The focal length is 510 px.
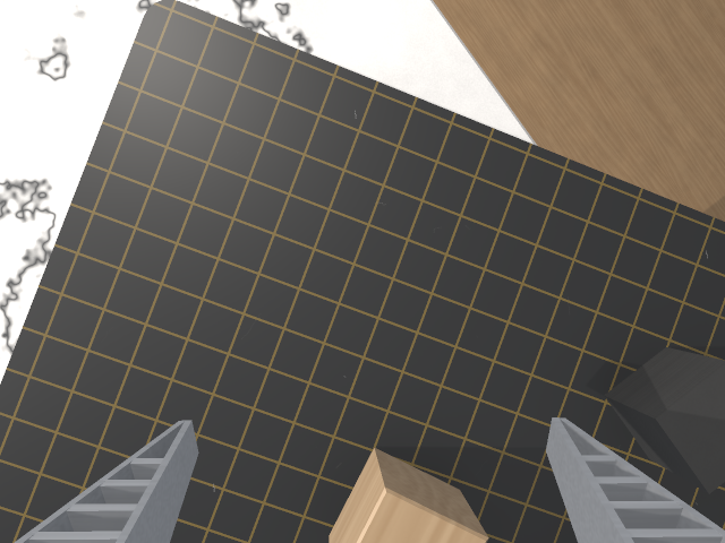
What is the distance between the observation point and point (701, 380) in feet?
0.677

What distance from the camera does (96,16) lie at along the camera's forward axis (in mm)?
227

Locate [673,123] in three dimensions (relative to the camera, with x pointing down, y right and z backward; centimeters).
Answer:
(-33.9, 71.2, -117.3)

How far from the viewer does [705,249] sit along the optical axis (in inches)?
9.66

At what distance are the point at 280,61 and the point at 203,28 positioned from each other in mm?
37

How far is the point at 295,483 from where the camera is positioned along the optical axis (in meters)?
0.232

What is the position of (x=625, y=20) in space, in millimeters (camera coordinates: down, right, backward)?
(-570, 598, -1164)

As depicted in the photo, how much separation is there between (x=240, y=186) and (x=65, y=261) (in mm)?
83

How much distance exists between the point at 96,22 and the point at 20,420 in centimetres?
17.8

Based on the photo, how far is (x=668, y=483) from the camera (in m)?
0.245

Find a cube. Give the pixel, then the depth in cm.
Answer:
(404, 508), 19.1 cm

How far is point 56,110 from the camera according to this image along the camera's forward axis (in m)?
0.226

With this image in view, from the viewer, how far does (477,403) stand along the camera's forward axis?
0.238 meters

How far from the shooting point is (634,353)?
9.57 inches

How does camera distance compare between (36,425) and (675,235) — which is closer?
(36,425)

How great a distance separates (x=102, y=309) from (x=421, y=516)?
0.160 m
